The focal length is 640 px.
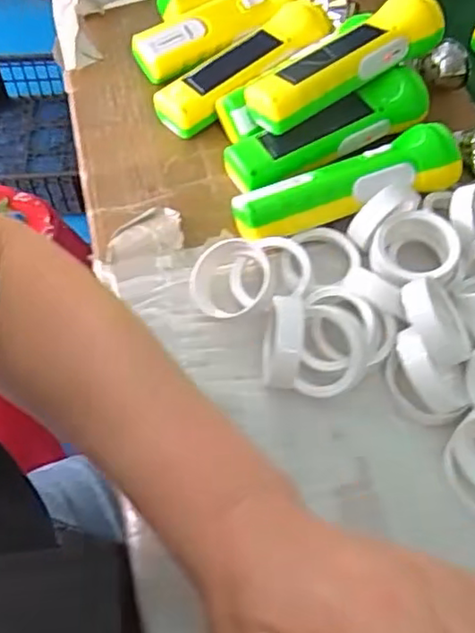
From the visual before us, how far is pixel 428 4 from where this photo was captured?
0.426 metres

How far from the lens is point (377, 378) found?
1.286 ft

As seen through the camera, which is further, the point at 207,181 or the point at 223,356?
the point at 207,181

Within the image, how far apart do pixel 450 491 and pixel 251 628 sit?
186 millimetres

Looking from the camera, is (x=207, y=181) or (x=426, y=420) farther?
(x=207, y=181)

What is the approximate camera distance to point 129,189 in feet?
1.555

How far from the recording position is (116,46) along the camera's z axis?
550 millimetres

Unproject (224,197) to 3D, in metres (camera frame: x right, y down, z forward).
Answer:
(-0.010, -0.091, 0.475)

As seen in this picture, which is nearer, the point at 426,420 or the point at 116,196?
the point at 426,420

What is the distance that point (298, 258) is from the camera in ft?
1.334

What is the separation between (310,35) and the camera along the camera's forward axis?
0.498 metres

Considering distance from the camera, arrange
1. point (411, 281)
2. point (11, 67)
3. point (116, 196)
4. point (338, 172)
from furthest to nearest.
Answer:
point (11, 67)
point (116, 196)
point (338, 172)
point (411, 281)

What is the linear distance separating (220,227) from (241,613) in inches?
11.25

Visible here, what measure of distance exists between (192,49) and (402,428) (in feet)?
1.112

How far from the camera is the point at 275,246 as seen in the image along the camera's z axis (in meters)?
0.420

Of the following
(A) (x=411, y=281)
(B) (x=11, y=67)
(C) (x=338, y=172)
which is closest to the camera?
(A) (x=411, y=281)

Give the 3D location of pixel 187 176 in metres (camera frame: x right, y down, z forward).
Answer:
(-0.039, -0.108, 0.482)

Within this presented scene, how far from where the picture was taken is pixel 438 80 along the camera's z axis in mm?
484

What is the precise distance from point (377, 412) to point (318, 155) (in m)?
0.187

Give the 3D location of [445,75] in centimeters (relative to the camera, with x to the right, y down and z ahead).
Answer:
(16.4, -19.0, 48.2)

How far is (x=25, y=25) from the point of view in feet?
5.791

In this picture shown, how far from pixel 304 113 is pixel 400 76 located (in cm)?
7.9

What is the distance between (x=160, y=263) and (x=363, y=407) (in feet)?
0.543
